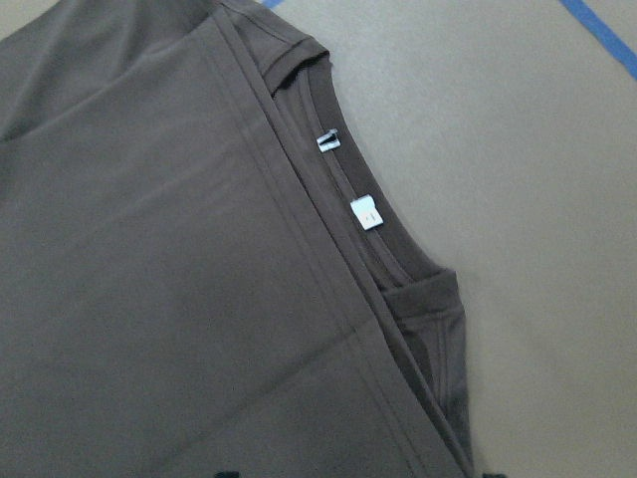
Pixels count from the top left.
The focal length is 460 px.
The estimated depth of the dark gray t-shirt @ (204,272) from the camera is 28.5 centimetres.
